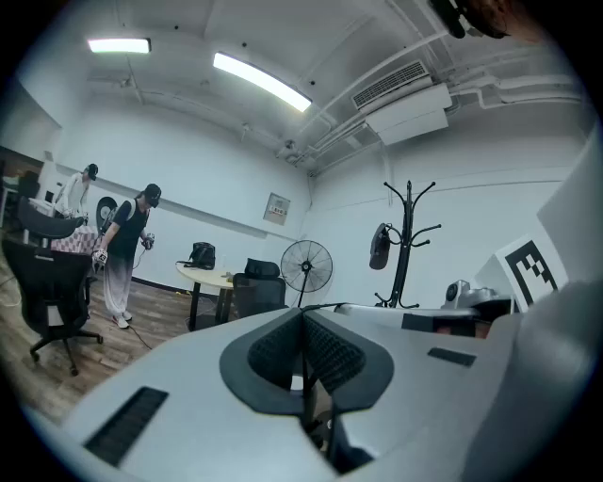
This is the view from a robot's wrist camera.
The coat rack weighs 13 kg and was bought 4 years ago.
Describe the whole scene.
A fisheye view shows a room with white walls, a wood-look floor and bright ceiling lights. Two people in dark caps stand on the left near office chairs, with a table, a fan and a dark coat rack further right. A pale gripper with dark jaws fills the foreground, and a black-and-white square marker is on the right.
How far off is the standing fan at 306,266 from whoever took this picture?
Approximately 2.23m.
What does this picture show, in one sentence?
It shows an office-like room seen past a pale gripper with dark jaws, with two people standing among chairs on the left and a fan and coat rack further back.
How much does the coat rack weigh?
13 kg
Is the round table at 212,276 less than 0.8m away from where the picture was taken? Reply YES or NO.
NO
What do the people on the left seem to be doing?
Working with hand-held devices
